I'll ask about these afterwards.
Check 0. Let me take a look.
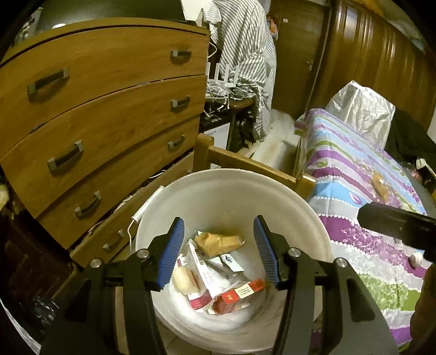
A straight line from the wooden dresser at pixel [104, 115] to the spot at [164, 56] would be 25.2 centimetres long.
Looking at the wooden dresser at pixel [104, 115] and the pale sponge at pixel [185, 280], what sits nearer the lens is the pale sponge.
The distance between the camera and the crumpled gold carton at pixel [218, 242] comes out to 28.6 centimetres.
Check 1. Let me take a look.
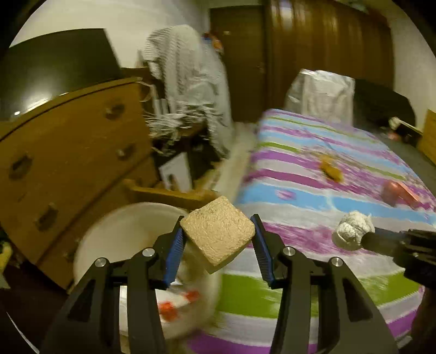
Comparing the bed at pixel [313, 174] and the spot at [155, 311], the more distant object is the bed at pixel [313, 174].
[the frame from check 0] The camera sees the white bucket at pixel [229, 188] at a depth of 26.5 centimetres.
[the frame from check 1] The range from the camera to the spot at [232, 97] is 232.2 centimetres.
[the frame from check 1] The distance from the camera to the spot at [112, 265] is 6.5 centimetres.
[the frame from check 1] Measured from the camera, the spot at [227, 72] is 212.6 centimetres away.
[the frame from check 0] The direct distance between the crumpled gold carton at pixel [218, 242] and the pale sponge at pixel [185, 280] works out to 9.1 centimetres.
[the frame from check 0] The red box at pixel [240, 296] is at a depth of 22.0 centimetres.
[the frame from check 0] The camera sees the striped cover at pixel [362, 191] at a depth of 33.1 centimetres.
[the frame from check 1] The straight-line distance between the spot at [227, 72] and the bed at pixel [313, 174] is 235.1 centimetres.
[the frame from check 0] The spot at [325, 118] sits 79.6 centimetres from the camera.
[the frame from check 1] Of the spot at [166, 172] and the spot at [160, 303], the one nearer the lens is the spot at [160, 303].
